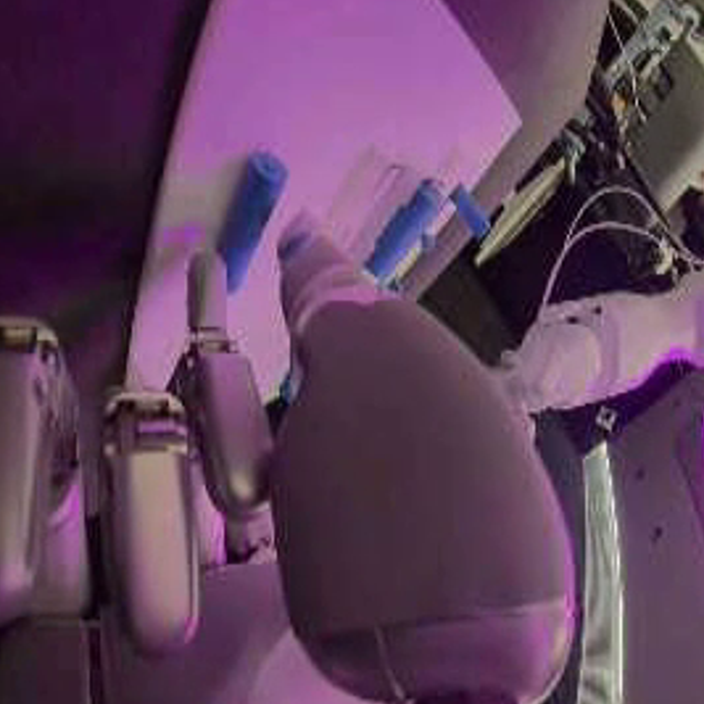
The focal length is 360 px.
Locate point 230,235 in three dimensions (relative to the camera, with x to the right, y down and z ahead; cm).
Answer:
(-4.6, -3.7, 12.9)

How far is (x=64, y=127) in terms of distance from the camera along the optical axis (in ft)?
0.200

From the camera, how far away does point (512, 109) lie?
292 mm

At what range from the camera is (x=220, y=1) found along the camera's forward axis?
0.216ft

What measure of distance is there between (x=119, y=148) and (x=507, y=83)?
275 mm

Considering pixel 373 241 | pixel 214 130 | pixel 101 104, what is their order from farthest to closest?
1. pixel 373 241
2. pixel 214 130
3. pixel 101 104

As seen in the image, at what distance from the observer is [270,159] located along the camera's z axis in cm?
11.2

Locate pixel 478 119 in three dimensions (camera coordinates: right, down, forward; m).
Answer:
(0.101, -0.139, 0.243)

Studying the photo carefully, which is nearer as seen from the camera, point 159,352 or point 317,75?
point 317,75

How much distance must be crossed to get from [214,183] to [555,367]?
414mm

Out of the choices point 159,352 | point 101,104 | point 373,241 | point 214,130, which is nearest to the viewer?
point 101,104

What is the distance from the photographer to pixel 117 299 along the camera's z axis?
11.8cm

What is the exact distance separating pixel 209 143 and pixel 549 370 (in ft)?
1.374

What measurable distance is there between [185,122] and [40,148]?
4.1cm

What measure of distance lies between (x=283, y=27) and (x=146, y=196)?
6.1cm

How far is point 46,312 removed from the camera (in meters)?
0.092

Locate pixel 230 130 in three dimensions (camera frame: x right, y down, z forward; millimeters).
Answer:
(-37, -57, 100)

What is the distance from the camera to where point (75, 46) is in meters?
0.050

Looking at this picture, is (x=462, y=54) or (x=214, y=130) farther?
(x=462, y=54)

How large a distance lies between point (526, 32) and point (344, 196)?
16.7 centimetres

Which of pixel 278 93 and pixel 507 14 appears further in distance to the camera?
pixel 507 14

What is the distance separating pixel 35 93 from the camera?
50mm

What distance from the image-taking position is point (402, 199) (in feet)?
0.676
